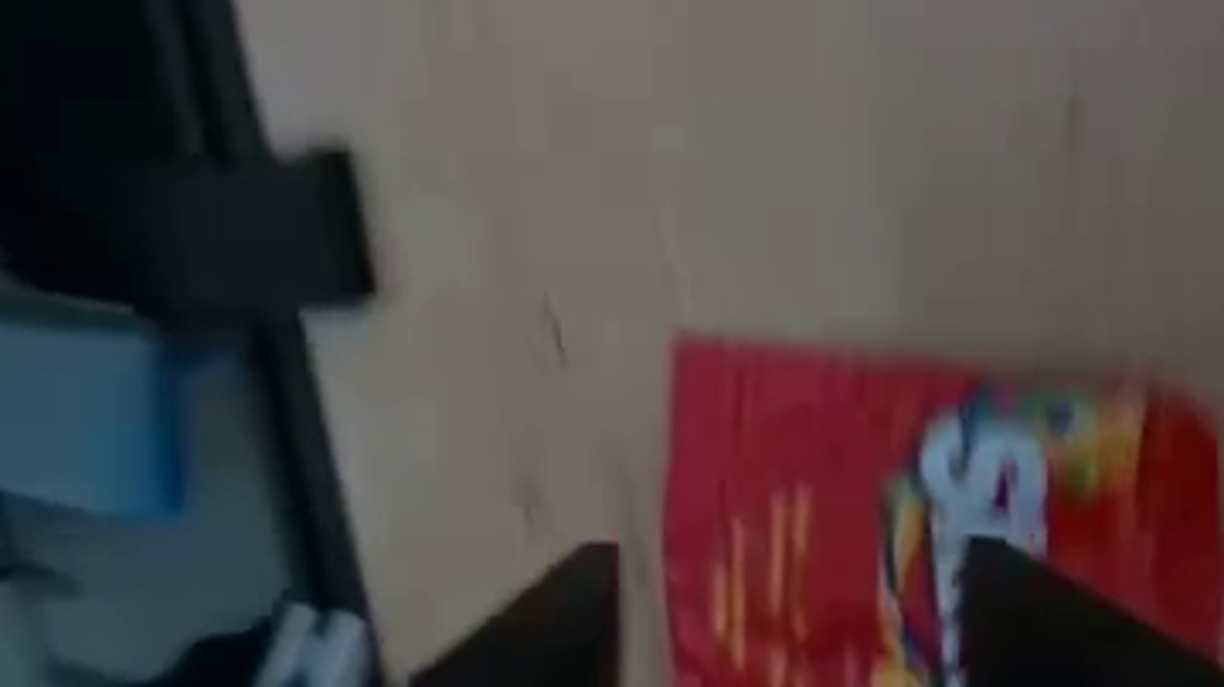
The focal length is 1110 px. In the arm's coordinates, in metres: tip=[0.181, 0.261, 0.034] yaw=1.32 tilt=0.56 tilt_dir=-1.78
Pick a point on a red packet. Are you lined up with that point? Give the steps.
Red packet: pixel (807, 590)
Spot straight below the gripper: (878, 476)
Offset right in the picture: about -0.008 m
Offset up in the picture: about -0.018 m
Picture right, in the arm's axes = (cos(yaw), sin(yaw)) = (cos(1.32), sin(1.32)) = (0.248, 0.969)
Picture up, in the arm's axes = (-sin(yaw), cos(yaw)) = (-0.969, 0.248)
Move = offset right * picture right + offset up * picture up = -0.008 * (0.248, 0.969) + (-0.018) * (-0.969, 0.248) = (0.015, -0.012) m
Goal = tip + move = (0.181, 0.261) + (0.015, -0.012) = (0.196, 0.249) m
Distance to move = sqrt(0.015^2 + (-0.012)^2) = 0.019 m
Lined up (within 0.02 m)? 0.019 < 0.02, so yes
